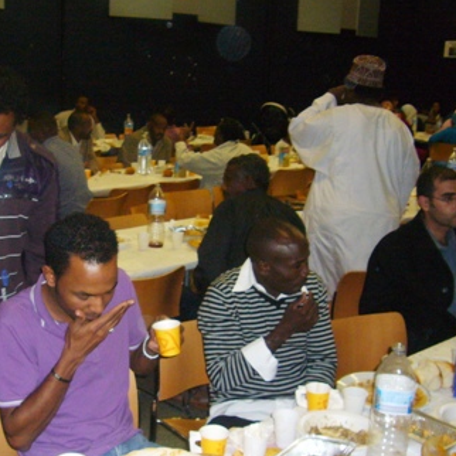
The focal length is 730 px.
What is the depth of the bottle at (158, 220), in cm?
363.9
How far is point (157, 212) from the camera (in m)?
3.595
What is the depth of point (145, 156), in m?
5.716
